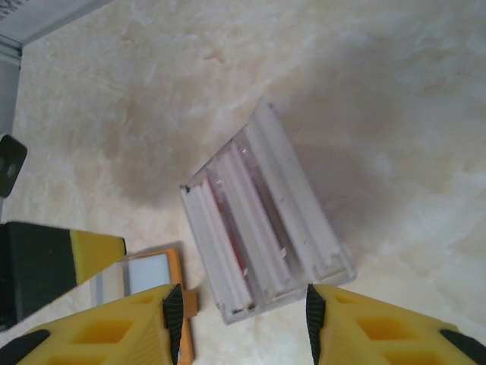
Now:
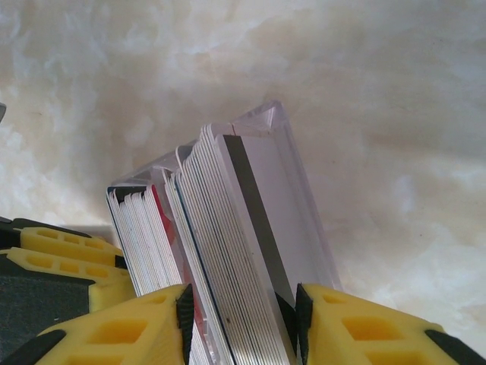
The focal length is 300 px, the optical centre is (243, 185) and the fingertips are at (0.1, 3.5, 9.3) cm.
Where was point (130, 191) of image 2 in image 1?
[194, 185]
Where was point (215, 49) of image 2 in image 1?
[245, 102]
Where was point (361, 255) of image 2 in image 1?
[362, 220]
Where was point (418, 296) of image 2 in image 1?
[414, 242]
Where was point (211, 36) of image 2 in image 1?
[243, 95]
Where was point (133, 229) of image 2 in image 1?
[197, 211]
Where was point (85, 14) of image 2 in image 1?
[165, 101]
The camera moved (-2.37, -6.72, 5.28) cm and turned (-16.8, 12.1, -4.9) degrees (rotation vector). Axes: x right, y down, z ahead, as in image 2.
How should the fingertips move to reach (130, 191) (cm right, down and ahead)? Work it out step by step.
Match in image 1: (194, 185)
Lens distortion: small
Corrected for the turn = (194, 185) rotated by (16.8, -12.1, 4.9) degrees = (125, 84)
Disparity in y = 84 − 191 = -107 px
Pixels from centre = 84 − 185 = -101 px
Depth = (focal length × move down − pixels from centre × move ahead) ÷ disparity = (300 × (-6.72) − (-101) × 5.28) ÷ (-107) = (-2016 − (-533.28)) ÷ (-107) = -1482.72 ÷ (-107) = 13.9 cm
Right of the camera = (x − centre x) × depth ÷ focal length = (130 − 243) × 13.9 ÷ 300 = -5.2 cm
Down from the camera = (y − centre y) × depth ÷ focal length = (191 − 185) × 13.9 ÷ 300 = 0.3 cm
Offset = (right, down, depth) − fingertips = (-5.2, 0.3, 13.9) − (0.1, 3.5, 9.3) = (-5.3, -3.2, 4.6) cm
If I closed now, would that point be between the fingertips? no
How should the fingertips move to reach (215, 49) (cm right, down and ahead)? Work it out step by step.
Match in image 1: (245, 102)
Lens distortion: small
Corrected for the turn = (245, 102) rotated by (16.8, -12.1, 4.9) degrees = (189, -10)
Disparity in y = -10 − 49 = -59 px
Pixels from centre = -10 − 185 = -195 px
Depth = (focal length × move down − pixels from centre × move ahead) ÷ disparity = (300 × (-6.72) − (-195) × 5.28) ÷ (-59) = (-2016 − (-1029.6)) ÷ (-59) = -986.4 ÷ (-59) = 16.7 cm
Right of the camera = (x − centre x) × depth ÷ focal length = (215 − 243) × 16.7 ÷ 300 = -1.6 cm
Down from the camera = (y − centre y) × depth ÷ focal length = (49 − 185) × 16.7 ÷ 300 = -7.6 cm
Offset = (right, down, depth) − fingertips = (-1.6, -7.6, 16.7) − (0.1, 3.5, 9.3) = (-1.7, -11.1, 7.4) cm
If I closed now, would that point be between the fingertips? no
